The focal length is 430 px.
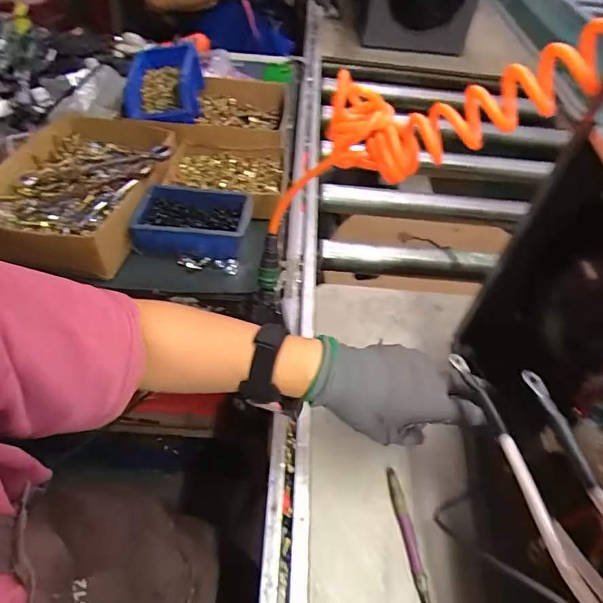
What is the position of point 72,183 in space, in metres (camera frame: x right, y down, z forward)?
(-0.310, -0.161, 0.589)

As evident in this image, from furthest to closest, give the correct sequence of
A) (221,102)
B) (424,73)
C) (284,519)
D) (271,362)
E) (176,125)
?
(424,73) > (221,102) > (176,125) > (284,519) > (271,362)

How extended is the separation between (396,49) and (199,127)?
80.0cm

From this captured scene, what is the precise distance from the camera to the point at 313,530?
399mm

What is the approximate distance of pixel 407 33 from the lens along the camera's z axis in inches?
44.34

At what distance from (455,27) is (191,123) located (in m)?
0.841

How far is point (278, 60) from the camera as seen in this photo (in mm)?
965

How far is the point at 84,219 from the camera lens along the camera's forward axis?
1.832 ft

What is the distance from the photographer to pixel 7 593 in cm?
21.3

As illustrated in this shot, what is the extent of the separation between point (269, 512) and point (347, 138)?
348mm

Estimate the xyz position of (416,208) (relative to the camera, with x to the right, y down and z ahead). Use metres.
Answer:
(0.207, -0.168, 0.779)

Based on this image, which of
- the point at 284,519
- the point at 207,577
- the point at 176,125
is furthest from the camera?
the point at 176,125

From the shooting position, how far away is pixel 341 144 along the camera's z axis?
390 mm

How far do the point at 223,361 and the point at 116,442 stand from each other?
0.864m

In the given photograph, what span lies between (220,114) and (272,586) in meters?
0.695

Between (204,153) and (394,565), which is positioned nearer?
(394,565)

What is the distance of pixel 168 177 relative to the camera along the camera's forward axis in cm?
60.8

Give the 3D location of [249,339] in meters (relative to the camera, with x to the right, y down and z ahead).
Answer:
(-0.044, 0.032, 0.363)

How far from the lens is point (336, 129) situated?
389 millimetres

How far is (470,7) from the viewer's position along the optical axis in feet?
3.540

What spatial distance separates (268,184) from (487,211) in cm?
40.0

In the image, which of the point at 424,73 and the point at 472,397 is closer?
the point at 472,397

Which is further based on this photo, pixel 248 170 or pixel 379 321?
pixel 248 170
